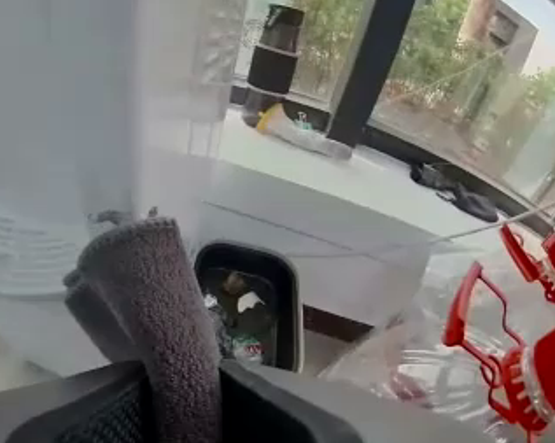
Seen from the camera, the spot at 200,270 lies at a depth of 51.9 cm.
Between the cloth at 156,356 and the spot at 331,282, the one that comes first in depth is the cloth at 156,356.
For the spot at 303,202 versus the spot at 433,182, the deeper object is the spot at 433,182.
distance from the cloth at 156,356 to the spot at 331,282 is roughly 54.6 cm
